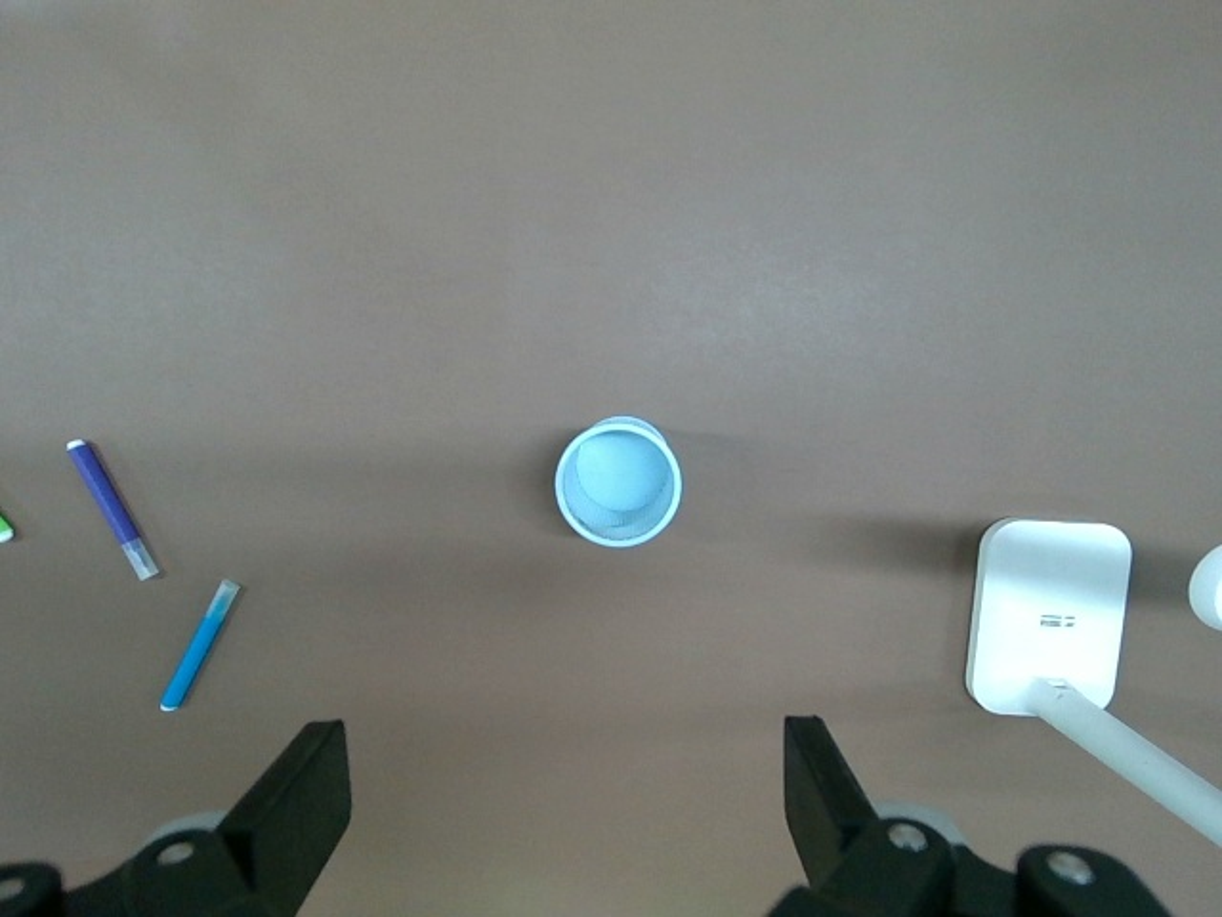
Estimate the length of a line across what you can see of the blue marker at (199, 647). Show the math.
Physical size ~ 13.0 cm
Endpoints: (168, 710), (232, 581)
Size in pixels = sqrt((232 - 168)**2 + (710 - 581)**2) = 144 px
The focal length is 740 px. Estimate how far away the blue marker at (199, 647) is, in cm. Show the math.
Depth = focal length * physical size / size in pixels = 740 * 13.0 / 144 = 66.8 cm
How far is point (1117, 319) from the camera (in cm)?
58.9
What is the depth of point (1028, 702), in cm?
61.3
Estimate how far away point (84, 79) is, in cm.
59.6
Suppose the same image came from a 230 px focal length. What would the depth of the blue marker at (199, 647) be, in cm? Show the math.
Depth = focal length * physical size / size in pixels = 230 * 13.0 / 144 = 20.8 cm
